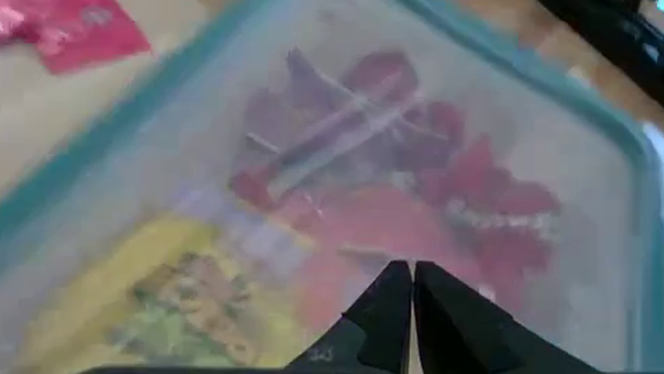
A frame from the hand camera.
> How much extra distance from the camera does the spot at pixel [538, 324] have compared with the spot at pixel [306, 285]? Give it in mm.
Roughly 32 mm.
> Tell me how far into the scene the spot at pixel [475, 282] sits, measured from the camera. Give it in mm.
Somewhere near 229 mm.
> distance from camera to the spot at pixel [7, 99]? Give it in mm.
I'd estimate 198 mm.
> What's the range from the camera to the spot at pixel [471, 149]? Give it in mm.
Estimated at 281 mm.
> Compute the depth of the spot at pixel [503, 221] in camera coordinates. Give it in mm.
It's roughly 258 mm from the lens.
